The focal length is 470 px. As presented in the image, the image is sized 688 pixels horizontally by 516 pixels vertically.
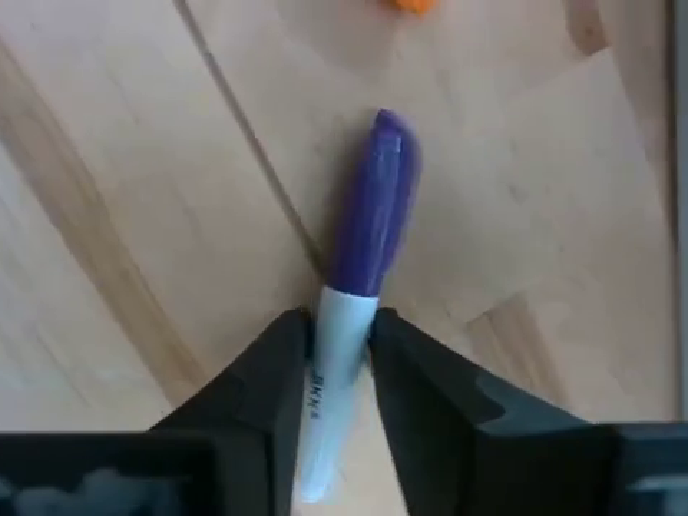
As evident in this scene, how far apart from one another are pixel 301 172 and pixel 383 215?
19 millimetres

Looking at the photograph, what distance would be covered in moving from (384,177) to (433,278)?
0.029 metres

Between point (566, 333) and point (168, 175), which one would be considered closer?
point (168, 175)

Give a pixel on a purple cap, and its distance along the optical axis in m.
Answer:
(373, 201), 0.087 m

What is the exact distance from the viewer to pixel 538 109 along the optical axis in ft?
0.341

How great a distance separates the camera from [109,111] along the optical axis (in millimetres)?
83

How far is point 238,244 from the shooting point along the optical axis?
0.306ft

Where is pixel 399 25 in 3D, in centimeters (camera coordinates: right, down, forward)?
(1.1, -4.6, 9.3)

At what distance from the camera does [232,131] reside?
8.9cm

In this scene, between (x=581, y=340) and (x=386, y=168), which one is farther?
(x=581, y=340)

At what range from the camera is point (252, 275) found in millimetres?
95

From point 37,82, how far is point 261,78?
1.60 inches

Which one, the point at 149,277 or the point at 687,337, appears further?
the point at 687,337

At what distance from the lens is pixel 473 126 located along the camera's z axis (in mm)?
101

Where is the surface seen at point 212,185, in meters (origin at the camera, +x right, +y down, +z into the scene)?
(-0.026, -0.014, 0.090)

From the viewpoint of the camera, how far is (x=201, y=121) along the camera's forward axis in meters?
0.087

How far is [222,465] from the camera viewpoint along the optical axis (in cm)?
3.5

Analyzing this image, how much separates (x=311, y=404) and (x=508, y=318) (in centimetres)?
4.9
